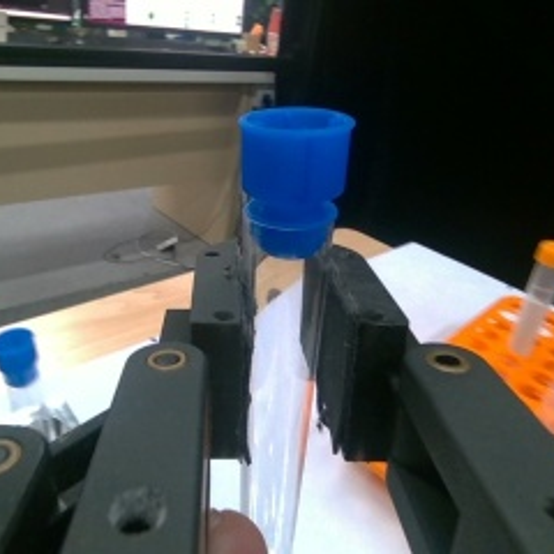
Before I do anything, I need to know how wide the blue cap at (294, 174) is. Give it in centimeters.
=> 1.6 centimeters
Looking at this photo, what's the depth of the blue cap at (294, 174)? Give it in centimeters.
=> 7.5 centimeters
